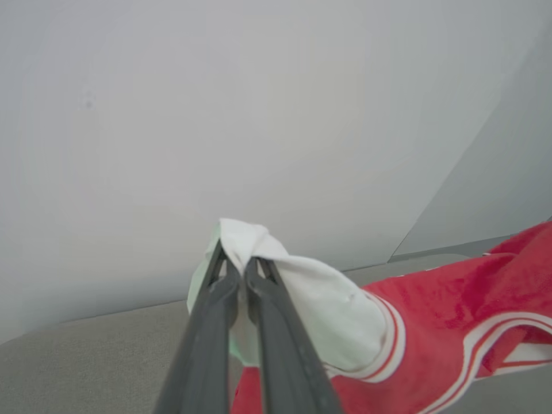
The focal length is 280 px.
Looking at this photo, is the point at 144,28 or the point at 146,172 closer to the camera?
the point at 144,28

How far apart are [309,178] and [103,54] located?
1.256ft

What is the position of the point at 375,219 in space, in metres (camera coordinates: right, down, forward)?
(0.234, 0.029, 0.707)

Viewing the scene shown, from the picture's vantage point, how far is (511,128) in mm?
629

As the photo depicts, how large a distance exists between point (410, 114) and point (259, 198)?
1.002 ft

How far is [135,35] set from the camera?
0.310 metres

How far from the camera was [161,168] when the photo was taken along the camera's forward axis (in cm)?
43.6

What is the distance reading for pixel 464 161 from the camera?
657 millimetres

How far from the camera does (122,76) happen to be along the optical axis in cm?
33.3

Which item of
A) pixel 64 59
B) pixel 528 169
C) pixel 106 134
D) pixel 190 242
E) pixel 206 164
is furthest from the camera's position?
pixel 528 169

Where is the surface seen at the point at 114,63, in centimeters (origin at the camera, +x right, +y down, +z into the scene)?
(-19.8, -17.7, 32.1)

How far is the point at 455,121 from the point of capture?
0.566 metres

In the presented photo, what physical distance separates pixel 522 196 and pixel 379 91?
2.232ft

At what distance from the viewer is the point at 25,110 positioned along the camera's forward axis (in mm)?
320

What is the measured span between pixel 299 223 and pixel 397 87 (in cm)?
31.3

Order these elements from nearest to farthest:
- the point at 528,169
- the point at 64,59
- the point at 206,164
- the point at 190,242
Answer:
the point at 64,59 < the point at 206,164 < the point at 190,242 < the point at 528,169

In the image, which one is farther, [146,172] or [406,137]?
[406,137]

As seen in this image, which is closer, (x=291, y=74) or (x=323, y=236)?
(x=291, y=74)

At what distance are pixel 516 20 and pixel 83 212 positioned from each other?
0.766 m

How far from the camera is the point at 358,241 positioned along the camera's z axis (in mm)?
750

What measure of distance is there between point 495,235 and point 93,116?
45.62 inches

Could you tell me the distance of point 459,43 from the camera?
0.455 metres

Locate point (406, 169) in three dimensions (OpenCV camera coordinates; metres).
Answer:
(0.267, -0.078, 0.616)
